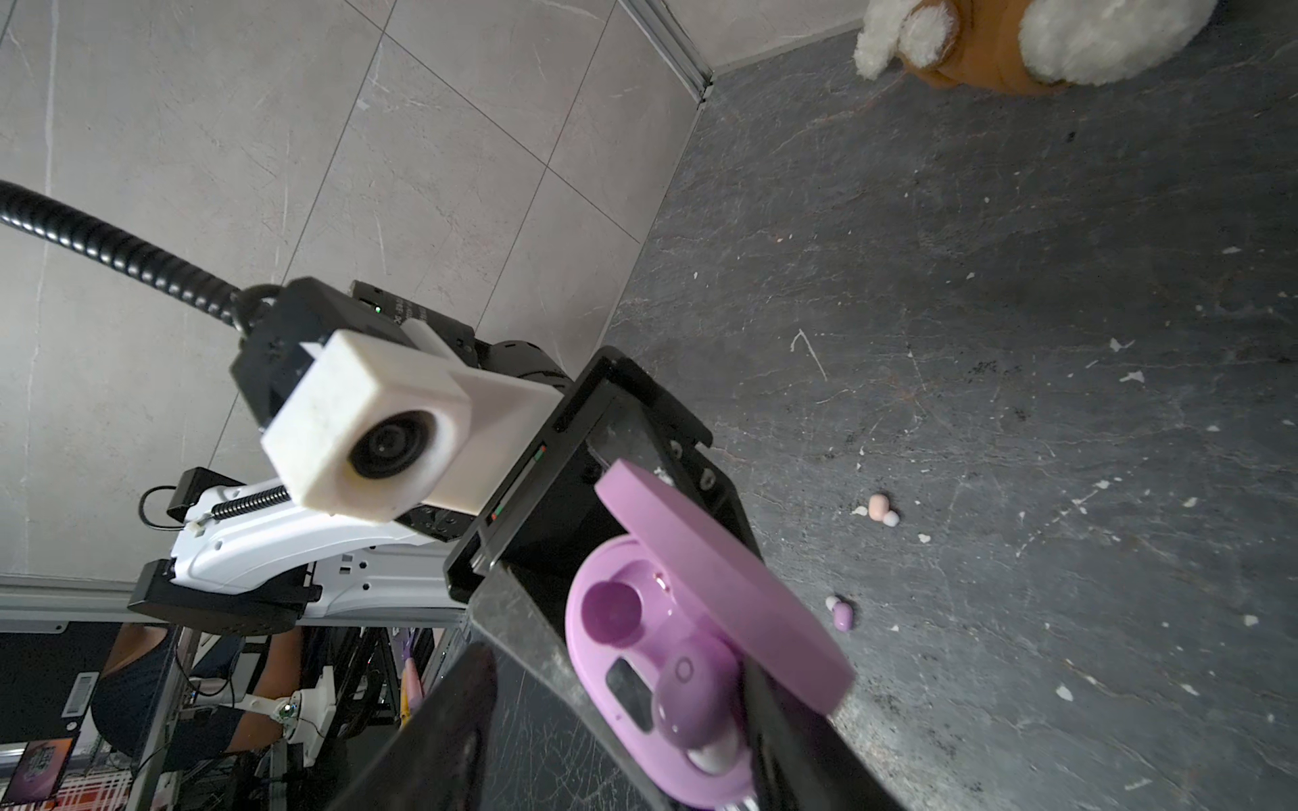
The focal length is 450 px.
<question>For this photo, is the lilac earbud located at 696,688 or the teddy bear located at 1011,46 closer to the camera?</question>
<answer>That would be the lilac earbud.</answer>
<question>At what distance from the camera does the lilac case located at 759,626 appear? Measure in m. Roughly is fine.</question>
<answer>Close to 0.08 metres.</answer>
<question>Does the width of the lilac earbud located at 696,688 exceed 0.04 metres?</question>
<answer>no</answer>
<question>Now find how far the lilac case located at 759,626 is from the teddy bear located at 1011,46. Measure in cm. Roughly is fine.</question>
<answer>They're about 50 centimetres apart.</answer>
